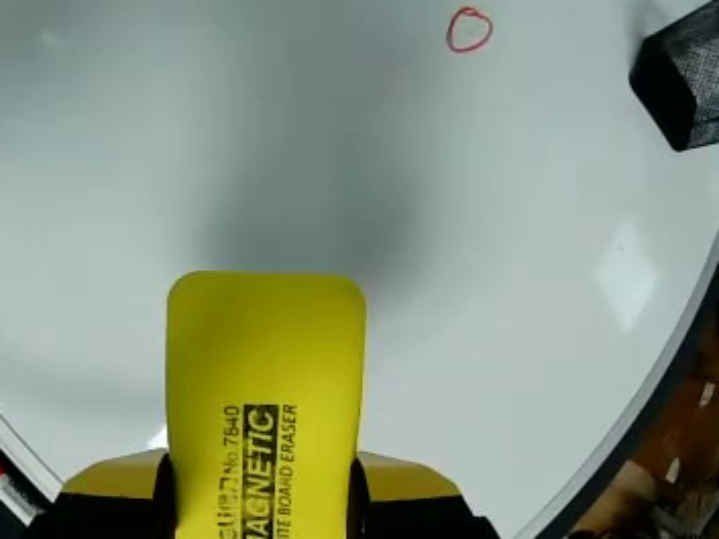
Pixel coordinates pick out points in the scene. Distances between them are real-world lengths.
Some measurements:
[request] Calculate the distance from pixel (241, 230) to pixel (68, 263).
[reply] 88 mm
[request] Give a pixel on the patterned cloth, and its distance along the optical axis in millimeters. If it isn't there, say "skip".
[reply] skip
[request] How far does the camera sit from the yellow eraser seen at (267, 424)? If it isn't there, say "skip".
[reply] 91 mm
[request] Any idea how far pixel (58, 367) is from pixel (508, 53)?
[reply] 304 mm
